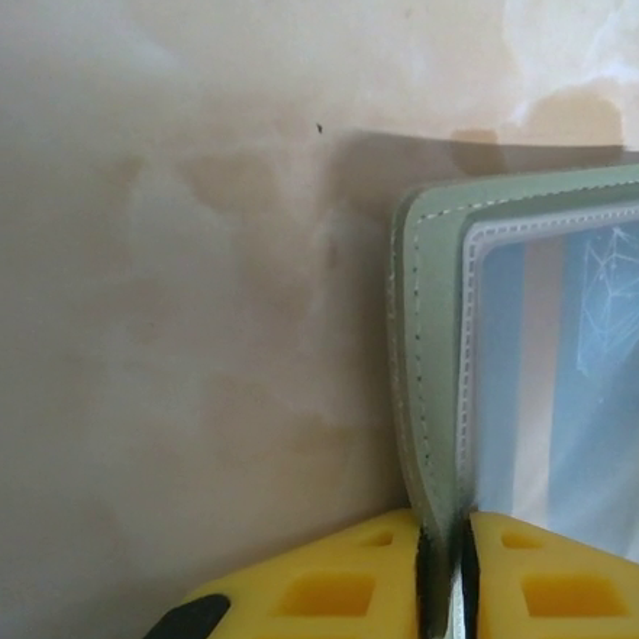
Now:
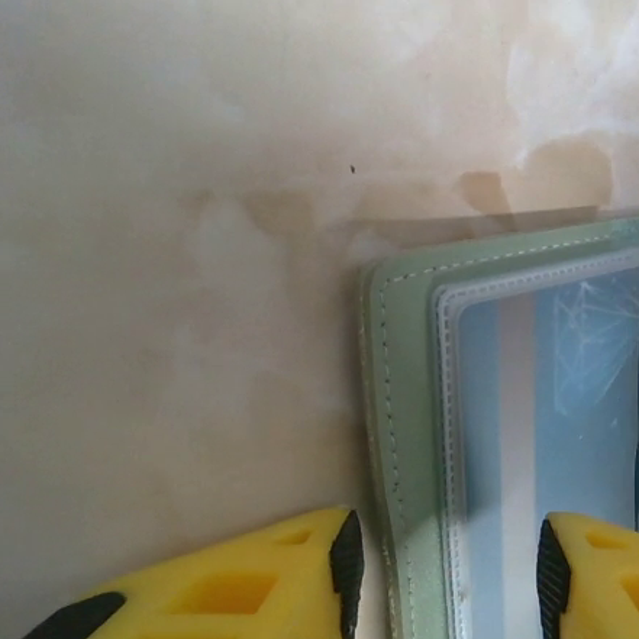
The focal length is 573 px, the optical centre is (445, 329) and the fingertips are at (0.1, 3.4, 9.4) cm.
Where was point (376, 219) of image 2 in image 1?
[352, 186]
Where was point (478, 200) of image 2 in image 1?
[472, 163]
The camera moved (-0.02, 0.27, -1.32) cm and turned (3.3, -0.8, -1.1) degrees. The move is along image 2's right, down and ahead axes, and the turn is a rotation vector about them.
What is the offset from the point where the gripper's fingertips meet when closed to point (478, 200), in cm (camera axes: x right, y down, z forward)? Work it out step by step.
Match in image 1: (472, 163)
Lens distortion: small
With the camera's turn undone = (472, 163) rotated by (-3.3, 0.8, 1.1) degrees = (482, 199)
Shift in x = 482 - 478 = 4 px, too small to triangulate
Depth by eye: about 9.9 cm
Right of the camera = (x - centre x) * depth / focal length = (478 - 445) * 9.9 / 573 = 0.6 cm
Down from the camera = (y - centre y) * depth / focal length = (200 - 329) * 9.9 / 573 = -2.2 cm
Offset = (right, down, depth) - fingertips = (0.6, -2.2, 9.9) - (0.1, 3.4, 9.4) = (0.5, -5.6, 0.5) cm
Is that point where the fingertips would close? no
